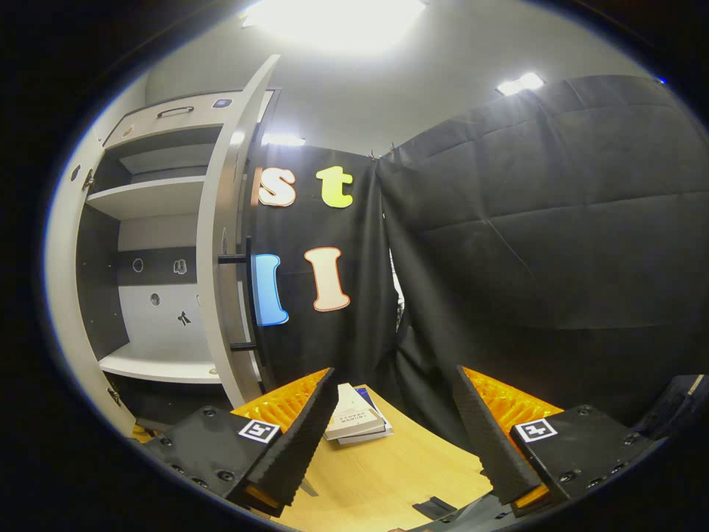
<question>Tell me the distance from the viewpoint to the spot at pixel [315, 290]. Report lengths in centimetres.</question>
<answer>101.2 centimetres</answer>
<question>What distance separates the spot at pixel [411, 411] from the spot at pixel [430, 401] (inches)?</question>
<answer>6.9 inches</answer>
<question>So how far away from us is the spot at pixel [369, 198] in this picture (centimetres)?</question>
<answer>121.0 centimetres</answer>
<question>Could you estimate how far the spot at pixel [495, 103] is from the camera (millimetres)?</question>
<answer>542 millimetres</answer>
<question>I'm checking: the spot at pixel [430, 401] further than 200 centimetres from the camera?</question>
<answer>No</answer>
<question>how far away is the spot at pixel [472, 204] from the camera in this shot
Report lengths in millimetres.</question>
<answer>675 millimetres</answer>
